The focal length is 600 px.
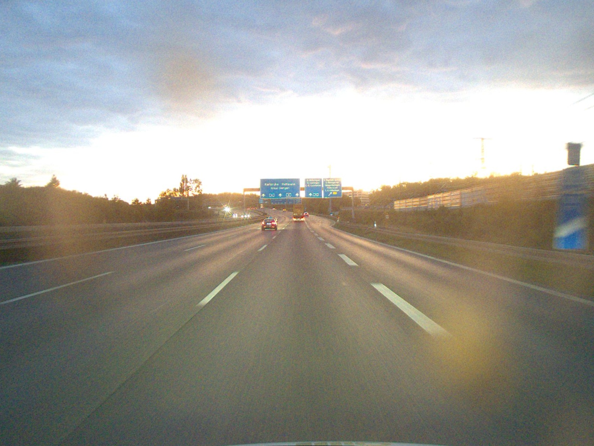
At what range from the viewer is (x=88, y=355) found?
6.68 meters

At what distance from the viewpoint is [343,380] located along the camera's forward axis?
5.62m

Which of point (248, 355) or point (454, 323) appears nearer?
point (248, 355)

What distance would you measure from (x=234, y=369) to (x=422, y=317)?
14.0 ft

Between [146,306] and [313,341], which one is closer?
[313,341]

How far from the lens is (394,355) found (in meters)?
6.77

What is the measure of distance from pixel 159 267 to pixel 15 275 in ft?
13.8

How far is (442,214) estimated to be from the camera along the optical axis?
248 feet

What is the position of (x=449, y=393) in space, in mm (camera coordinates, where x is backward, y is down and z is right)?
(-5329, 1451, 1362)

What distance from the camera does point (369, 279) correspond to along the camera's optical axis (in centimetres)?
1516

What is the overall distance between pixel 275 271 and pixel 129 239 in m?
21.6

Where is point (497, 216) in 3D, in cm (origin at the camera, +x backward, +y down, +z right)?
(-4765, -45, 1606)

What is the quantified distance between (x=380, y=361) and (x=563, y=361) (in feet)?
6.57

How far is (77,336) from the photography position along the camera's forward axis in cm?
779

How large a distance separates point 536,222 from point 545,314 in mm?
33754

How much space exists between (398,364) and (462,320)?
321cm

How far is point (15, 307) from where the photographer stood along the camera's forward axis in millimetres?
10293

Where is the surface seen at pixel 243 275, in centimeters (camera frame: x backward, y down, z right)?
(-1580, 133, -140)

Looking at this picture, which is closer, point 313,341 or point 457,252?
point 313,341

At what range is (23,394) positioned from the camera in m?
5.30

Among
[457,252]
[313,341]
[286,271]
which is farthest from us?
[457,252]

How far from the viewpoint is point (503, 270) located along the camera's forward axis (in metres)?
17.8

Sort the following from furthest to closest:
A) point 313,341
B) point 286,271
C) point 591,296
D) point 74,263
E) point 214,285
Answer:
point 74,263, point 286,271, point 214,285, point 591,296, point 313,341
